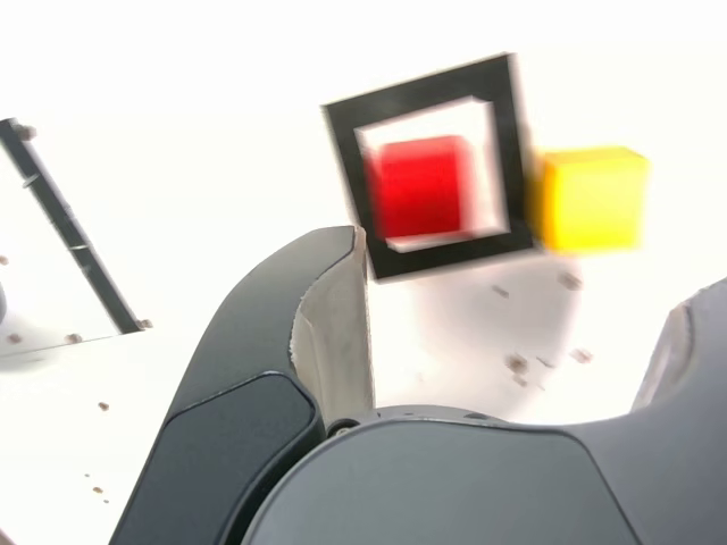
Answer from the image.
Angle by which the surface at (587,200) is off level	2 deg
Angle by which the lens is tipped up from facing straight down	29 deg
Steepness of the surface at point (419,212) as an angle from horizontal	1 deg
